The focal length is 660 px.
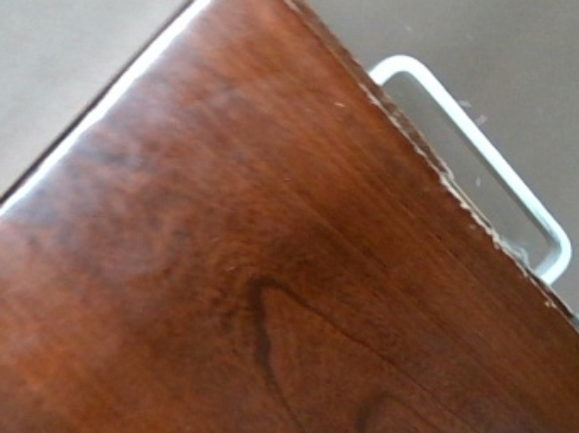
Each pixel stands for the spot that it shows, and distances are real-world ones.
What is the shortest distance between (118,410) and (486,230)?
0.204m

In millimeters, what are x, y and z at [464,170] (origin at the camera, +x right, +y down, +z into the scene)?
(138, -35, 552)

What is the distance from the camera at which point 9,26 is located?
0.473 metres

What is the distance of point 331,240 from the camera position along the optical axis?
325mm

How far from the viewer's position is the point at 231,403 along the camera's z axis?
1.084 ft

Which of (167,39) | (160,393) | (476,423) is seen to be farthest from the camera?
(476,423)

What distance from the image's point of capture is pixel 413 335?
0.341 metres

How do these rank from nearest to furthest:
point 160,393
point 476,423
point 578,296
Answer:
point 160,393, point 476,423, point 578,296

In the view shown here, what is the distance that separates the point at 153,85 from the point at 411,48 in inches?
11.16

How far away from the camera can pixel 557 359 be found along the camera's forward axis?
35.7 cm

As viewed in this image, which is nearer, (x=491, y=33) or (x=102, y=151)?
(x=102, y=151)

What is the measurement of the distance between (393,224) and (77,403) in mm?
180

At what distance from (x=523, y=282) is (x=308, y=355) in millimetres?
114

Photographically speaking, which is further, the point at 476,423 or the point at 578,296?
the point at 578,296

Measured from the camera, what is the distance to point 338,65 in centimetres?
31.1

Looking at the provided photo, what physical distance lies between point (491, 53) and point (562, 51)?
0.186 feet

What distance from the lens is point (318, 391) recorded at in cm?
33.7

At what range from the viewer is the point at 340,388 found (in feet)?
1.112

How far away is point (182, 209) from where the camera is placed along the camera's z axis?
0.309 meters

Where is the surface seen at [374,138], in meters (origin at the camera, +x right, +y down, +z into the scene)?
(0.039, -0.036, 0.319)

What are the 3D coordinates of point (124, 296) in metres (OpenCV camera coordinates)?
(-0.080, 0.039, 0.311)

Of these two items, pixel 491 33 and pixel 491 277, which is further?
pixel 491 33
